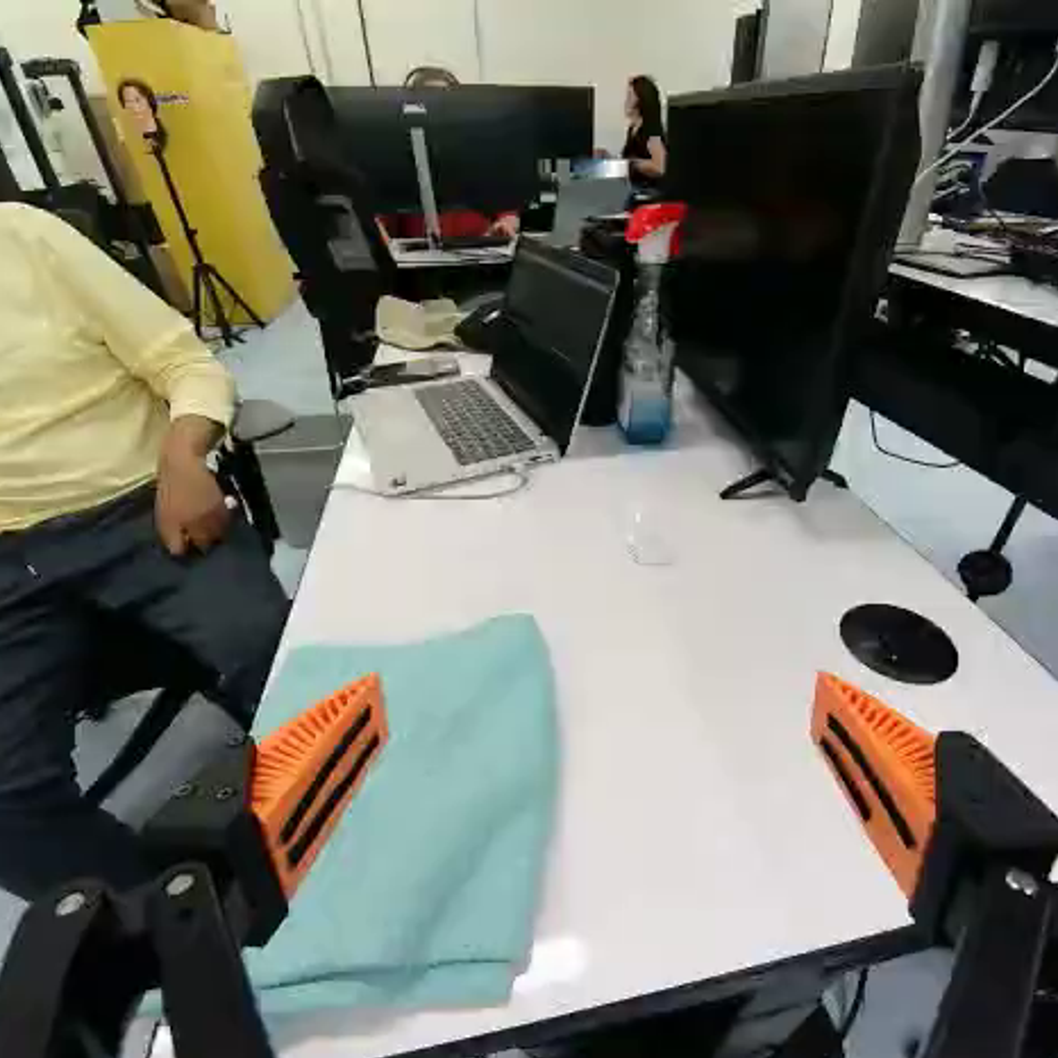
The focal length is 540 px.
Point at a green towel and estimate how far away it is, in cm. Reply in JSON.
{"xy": [443, 852], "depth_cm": 30.4}
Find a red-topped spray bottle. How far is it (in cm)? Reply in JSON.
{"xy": [652, 332], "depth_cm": 66.3}
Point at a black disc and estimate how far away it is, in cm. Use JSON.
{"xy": [902, 643], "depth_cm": 44.2}
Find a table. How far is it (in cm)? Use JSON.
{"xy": [752, 795], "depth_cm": 34.3}
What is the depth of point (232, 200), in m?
3.669
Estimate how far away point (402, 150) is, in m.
1.704
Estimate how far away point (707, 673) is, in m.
0.424
